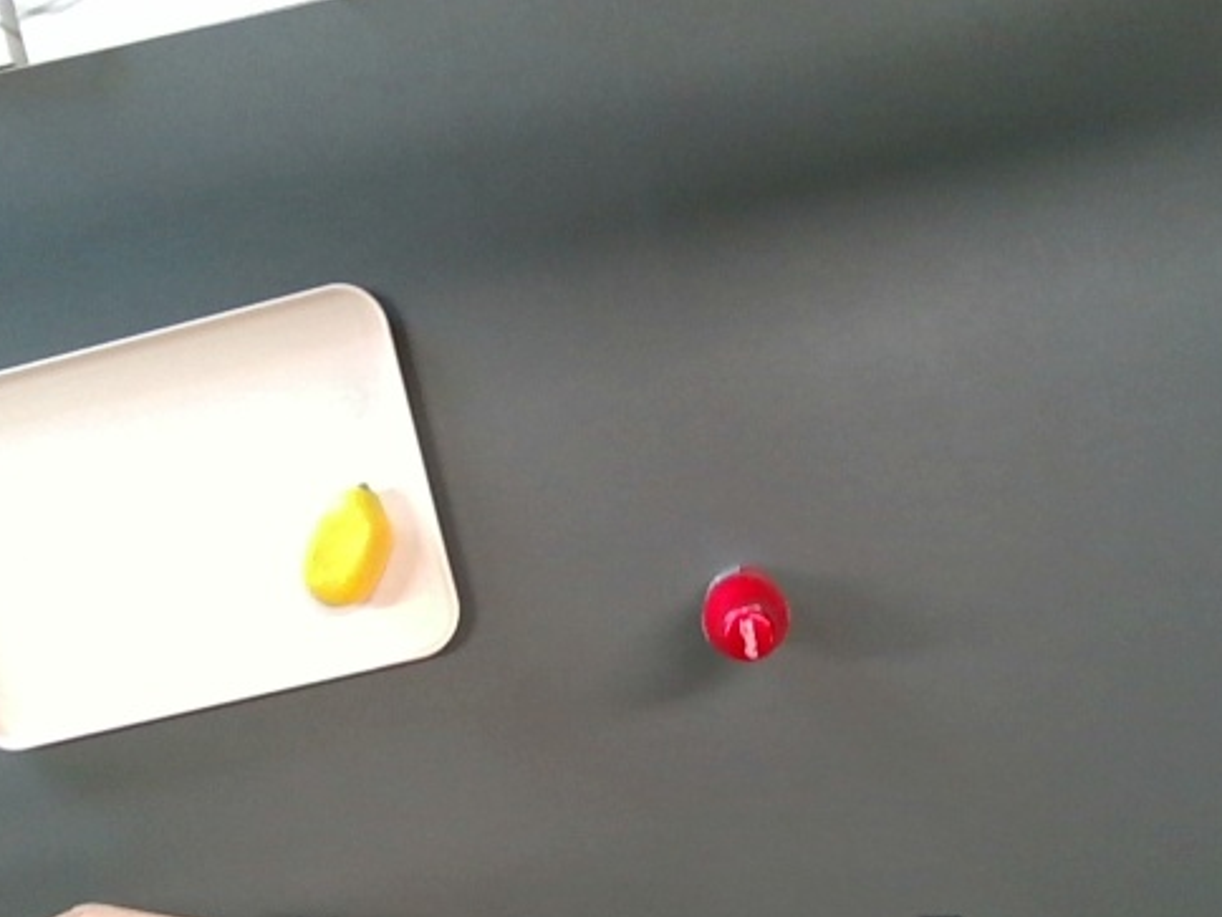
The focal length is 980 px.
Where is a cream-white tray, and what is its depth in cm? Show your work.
Location: (89, 551)
Edges: (127, 340), (221, 707)
Span in pixels = sqrt((221 - 127)^2 + (707 - 340)^2) = 379 px
Physical span ≈ 26.8 cm
Depth = focal length * physical span / span in pixels = 980 * 26.8 / 379 = 69.3 cm
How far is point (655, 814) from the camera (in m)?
0.70
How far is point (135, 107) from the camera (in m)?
0.67
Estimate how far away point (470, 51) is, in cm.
65.6
